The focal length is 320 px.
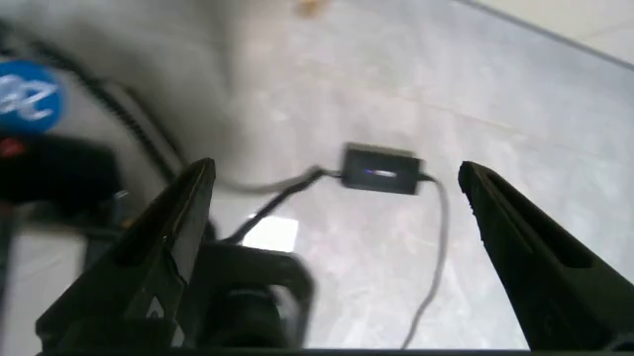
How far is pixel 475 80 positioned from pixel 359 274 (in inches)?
24.55

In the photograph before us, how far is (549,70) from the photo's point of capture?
0.929 metres

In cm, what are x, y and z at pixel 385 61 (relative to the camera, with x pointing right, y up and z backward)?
(17.7, 29.2, -82.2)

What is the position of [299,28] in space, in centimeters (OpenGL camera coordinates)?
(-3.7, 34.9, -76.1)

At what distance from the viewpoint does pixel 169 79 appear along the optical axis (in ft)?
2.358

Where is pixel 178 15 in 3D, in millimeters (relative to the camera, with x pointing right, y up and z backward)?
(-296, 351, -701)

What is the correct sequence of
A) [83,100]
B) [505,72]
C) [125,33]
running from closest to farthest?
[83,100]
[125,33]
[505,72]

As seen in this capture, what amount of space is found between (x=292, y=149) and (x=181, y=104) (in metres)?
0.273

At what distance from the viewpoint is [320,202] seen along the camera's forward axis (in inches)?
33.24

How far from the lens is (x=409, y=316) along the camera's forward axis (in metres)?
0.988

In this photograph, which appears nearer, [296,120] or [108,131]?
[108,131]

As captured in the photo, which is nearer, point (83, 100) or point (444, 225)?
point (83, 100)

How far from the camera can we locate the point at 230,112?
75.9 centimetres

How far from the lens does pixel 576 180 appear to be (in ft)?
3.427

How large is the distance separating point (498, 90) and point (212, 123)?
2.548 feet

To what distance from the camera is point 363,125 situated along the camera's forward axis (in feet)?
2.757

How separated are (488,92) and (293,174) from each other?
591 mm

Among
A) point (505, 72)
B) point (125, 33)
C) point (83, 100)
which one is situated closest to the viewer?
point (83, 100)

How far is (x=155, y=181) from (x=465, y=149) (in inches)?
31.54

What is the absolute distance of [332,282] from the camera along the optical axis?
0.902 meters

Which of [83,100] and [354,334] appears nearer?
[83,100]

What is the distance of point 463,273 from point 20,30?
125.1 cm

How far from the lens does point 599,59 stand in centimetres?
95.5
